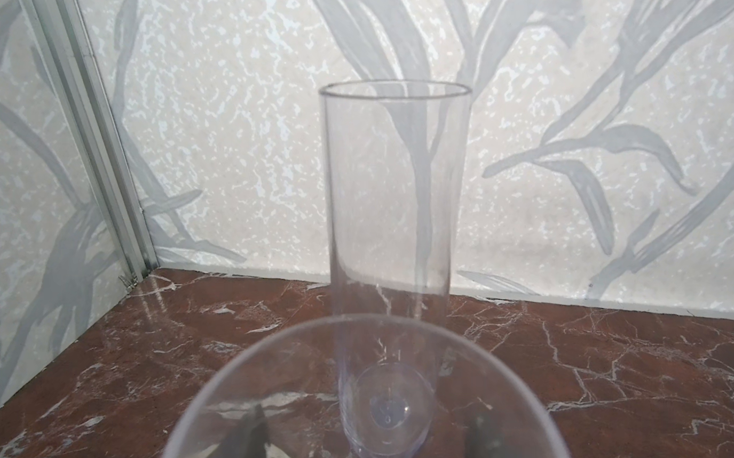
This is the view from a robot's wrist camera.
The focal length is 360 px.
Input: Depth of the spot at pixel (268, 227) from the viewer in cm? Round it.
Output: about 47 centimetres
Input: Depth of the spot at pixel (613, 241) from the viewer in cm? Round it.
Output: about 41 centimetres
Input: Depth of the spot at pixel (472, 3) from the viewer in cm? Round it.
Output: about 33 centimetres
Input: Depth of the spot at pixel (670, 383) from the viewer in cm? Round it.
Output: about 31 centimetres
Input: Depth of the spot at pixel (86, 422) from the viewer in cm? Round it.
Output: about 29 centimetres
